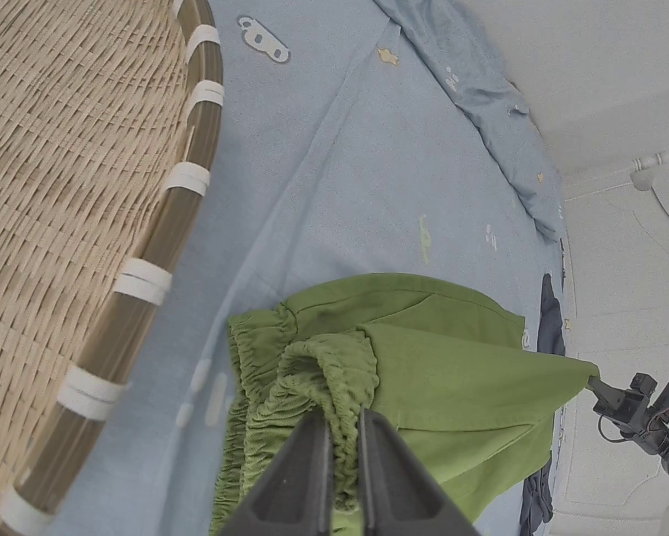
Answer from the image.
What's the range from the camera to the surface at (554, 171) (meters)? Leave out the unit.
0.702
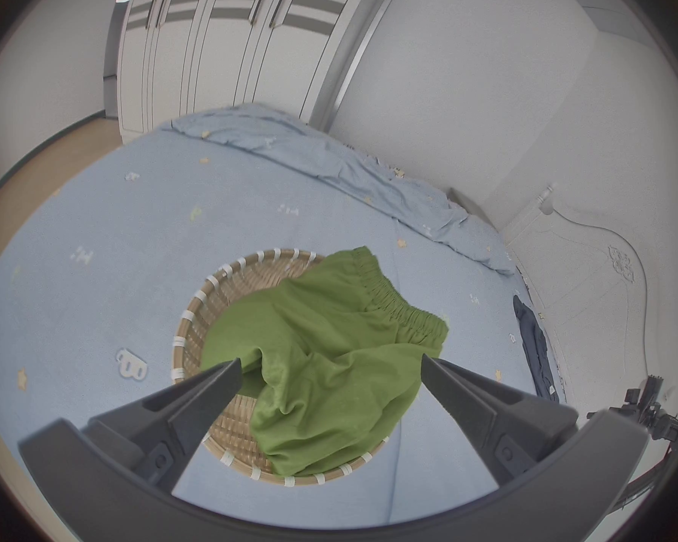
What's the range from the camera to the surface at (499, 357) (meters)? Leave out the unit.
0.446
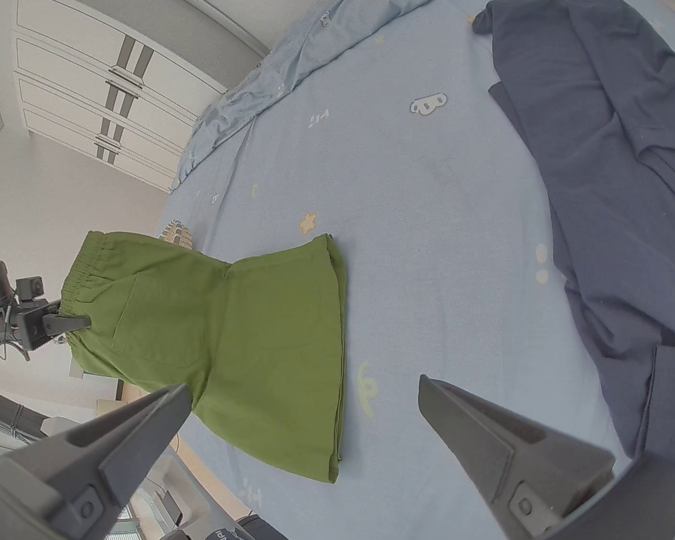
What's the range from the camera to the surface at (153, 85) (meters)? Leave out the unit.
0.971
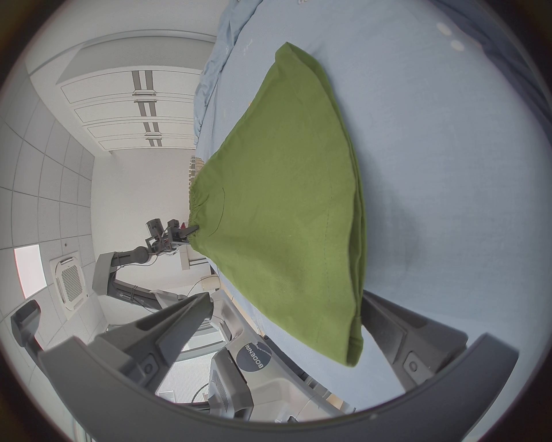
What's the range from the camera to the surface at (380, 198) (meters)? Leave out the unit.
0.084
